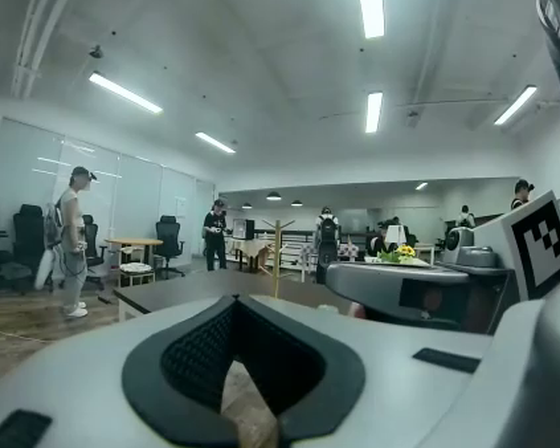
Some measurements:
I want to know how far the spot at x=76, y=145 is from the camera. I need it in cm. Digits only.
200.9
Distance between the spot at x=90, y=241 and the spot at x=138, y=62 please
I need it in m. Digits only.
3.093
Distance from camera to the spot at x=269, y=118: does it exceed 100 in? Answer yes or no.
Yes.
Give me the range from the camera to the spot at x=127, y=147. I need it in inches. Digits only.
115.5
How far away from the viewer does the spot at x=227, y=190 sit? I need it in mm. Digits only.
5608
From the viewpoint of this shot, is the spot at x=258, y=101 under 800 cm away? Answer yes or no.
Yes.
